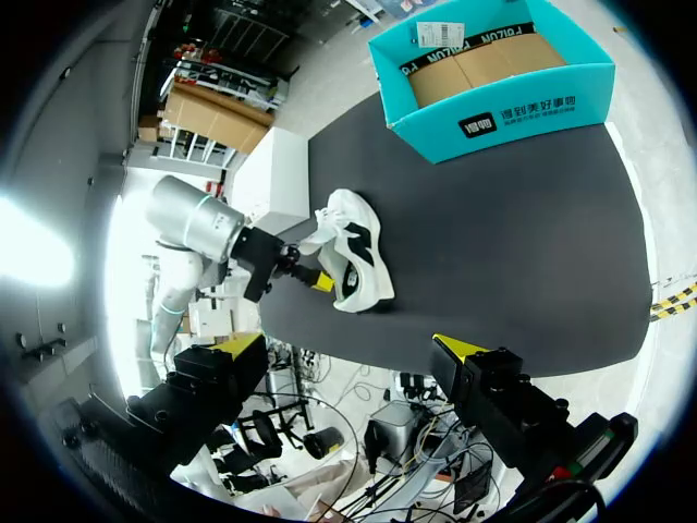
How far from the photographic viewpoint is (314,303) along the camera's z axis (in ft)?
2.147

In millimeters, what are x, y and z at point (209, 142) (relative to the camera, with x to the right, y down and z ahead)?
(-2975, -2432, 3768)

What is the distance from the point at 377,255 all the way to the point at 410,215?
0.107m

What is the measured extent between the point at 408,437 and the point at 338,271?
3.312 feet

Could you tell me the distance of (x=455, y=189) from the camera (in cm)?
38.3

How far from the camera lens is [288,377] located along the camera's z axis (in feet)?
6.184

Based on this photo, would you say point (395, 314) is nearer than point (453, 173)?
No

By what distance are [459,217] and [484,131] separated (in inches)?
6.38

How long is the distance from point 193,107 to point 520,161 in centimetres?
377.9

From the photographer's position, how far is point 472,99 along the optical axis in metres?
0.222

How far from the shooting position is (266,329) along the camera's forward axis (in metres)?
0.885

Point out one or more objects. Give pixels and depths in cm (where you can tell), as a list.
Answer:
- white box [268,180]: 60.4 cm
- shoebox [502,113]: 23.5 cm
- sneaker [364,262]: 44.1 cm
- table [523,240]: 29.5 cm
- tag [440,33]

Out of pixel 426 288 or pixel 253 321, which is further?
pixel 253 321

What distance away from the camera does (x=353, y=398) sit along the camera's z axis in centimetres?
152.4

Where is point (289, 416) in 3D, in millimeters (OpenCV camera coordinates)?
(-686, 1787, 2068)

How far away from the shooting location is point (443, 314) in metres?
0.388

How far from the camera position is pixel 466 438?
722 millimetres

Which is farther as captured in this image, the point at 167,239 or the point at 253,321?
the point at 253,321
